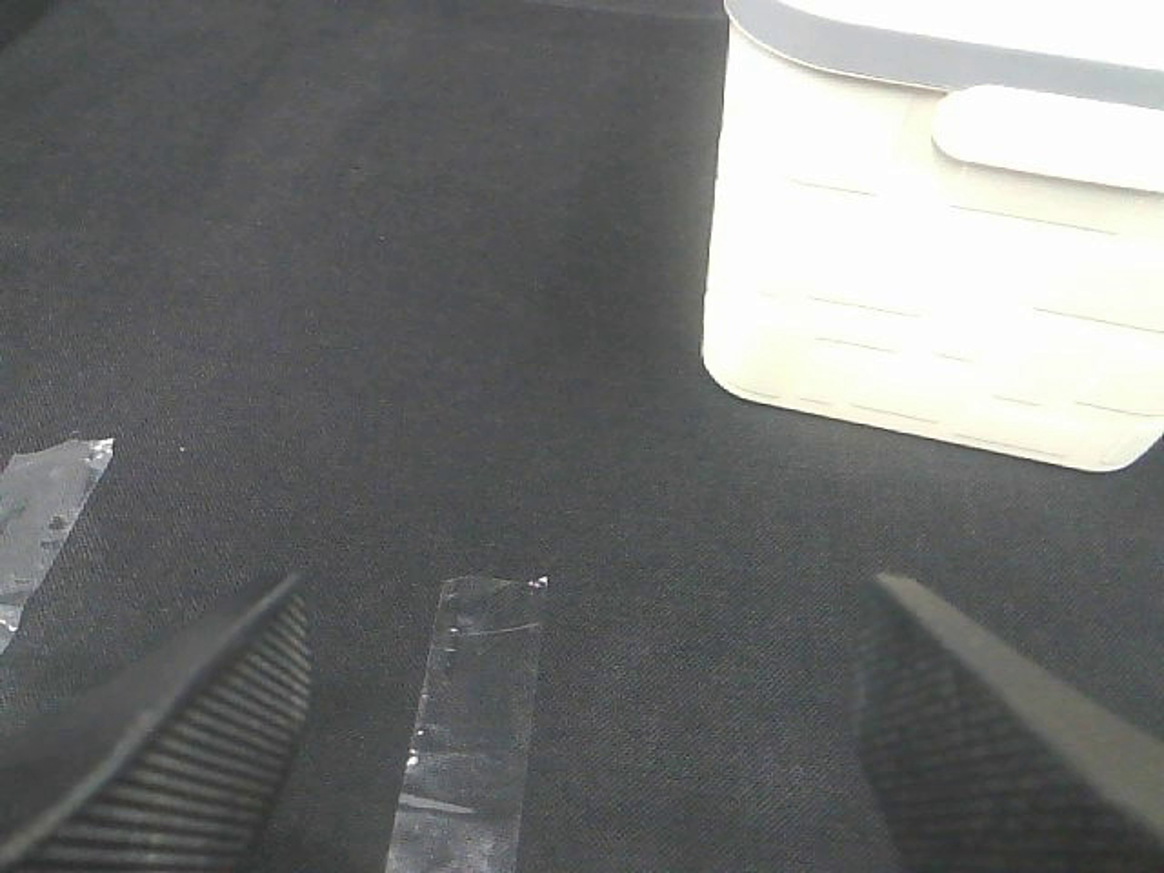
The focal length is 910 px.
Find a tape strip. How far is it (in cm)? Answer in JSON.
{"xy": [477, 712], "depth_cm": 34.9}
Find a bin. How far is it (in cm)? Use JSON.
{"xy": [928, 255], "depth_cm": 35.1}
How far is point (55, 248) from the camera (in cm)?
50.4
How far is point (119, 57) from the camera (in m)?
0.624
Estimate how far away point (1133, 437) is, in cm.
40.2
